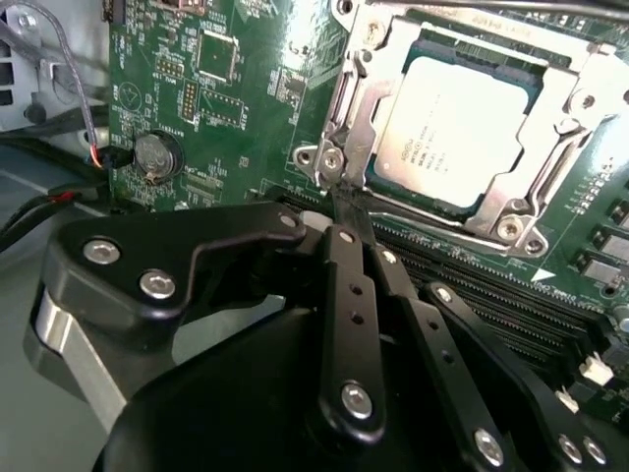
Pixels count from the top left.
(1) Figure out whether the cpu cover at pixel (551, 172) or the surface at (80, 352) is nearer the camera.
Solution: The surface at (80, 352)
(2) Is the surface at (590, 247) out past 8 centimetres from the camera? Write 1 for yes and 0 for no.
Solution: 1
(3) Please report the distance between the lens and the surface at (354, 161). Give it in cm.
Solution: Approx. 14.5 centimetres
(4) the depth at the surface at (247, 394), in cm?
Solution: Approx. 6.6 centimetres
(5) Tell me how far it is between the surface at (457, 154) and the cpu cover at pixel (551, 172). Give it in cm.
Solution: Approx. 3.1 centimetres
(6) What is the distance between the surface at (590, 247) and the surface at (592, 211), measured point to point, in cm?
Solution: Approx. 1.4 centimetres
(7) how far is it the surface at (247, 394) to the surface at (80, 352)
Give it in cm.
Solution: Approx. 3.2 centimetres
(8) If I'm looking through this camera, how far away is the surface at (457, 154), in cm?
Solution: Approx. 13.2 centimetres
